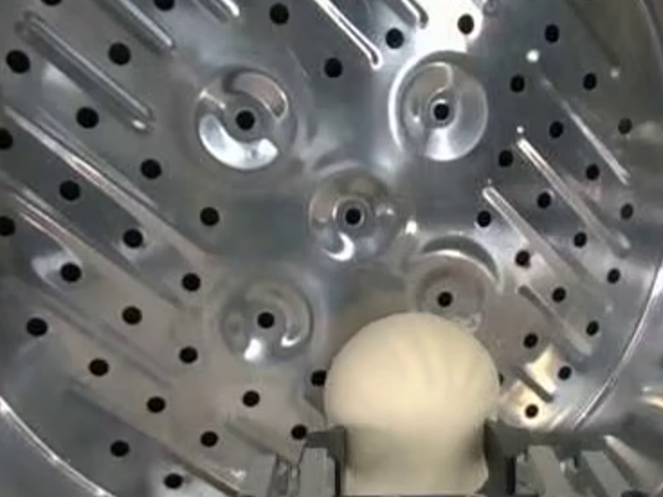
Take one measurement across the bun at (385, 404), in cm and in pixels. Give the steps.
True size ≈ 6.6 cm
Endpoints: (325, 404), (494, 404)
Size in the image = 494 - 325 = 169 px
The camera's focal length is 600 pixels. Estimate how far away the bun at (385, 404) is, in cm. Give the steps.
Distance from the camera = focal length · true size / size in the image = 600 · 6.6 / 169 = 23.4 cm
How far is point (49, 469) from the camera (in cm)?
21.1
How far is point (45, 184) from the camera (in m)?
0.195
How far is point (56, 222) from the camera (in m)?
0.198
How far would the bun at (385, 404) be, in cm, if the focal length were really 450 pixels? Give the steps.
Distance from the camera = focal length · true size / size in the image = 450 · 6.6 / 169 = 17.6 cm
